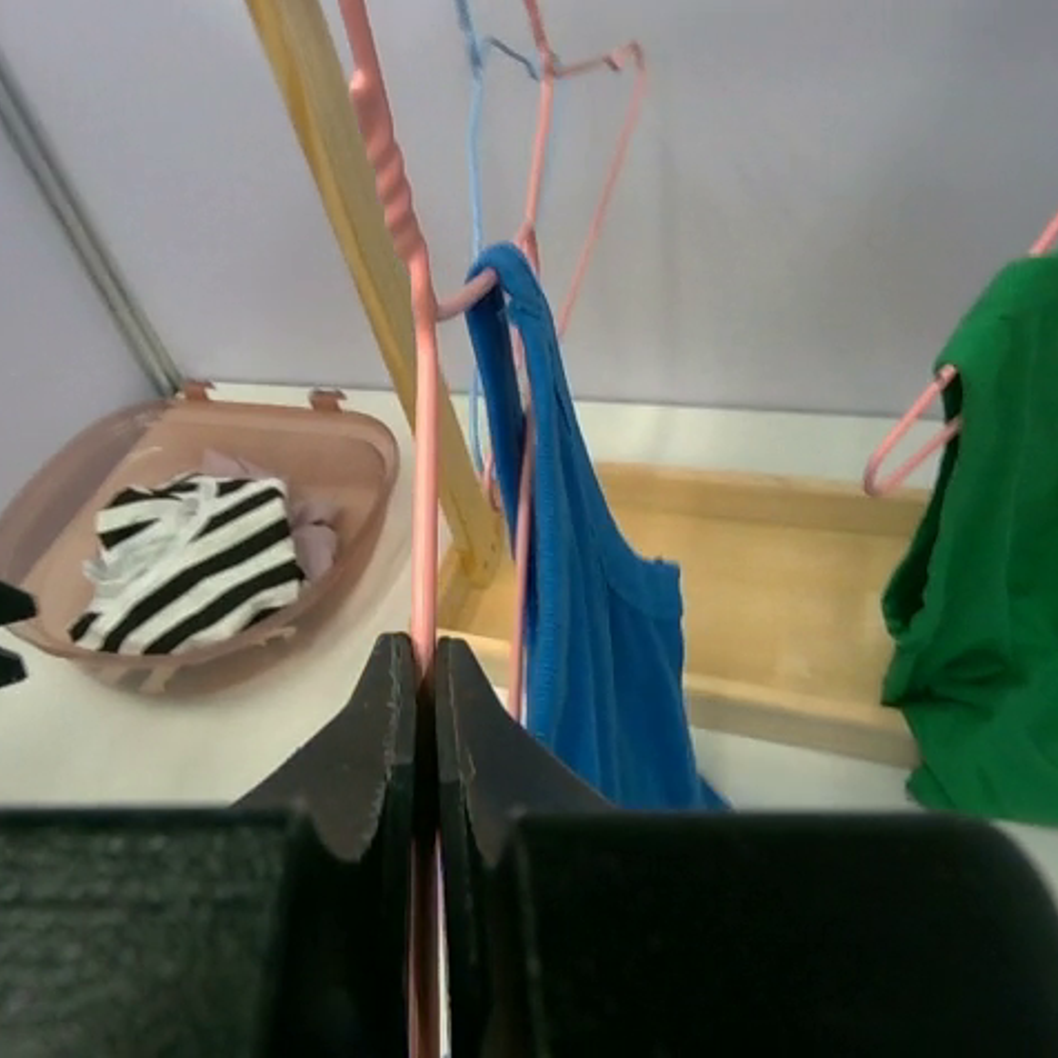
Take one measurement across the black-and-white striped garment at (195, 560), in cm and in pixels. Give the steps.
True size ≈ 19.1 cm
Opposite edges: (91, 581), (292, 541)
Size in the image = √((292 - 91)² + (581 - 541)²) = 205 px
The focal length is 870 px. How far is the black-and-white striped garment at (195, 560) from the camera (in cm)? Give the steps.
Distance from the camera = focal length · true size / size in the image = 870 · 19.1 / 205 = 81.1 cm
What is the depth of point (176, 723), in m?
0.81
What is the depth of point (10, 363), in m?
1.01
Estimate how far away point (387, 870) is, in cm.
4.2
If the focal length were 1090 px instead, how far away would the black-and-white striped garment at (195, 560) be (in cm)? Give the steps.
Distance from the camera = focal length · true size / size in the image = 1090 · 19.1 / 205 = 101.6 cm
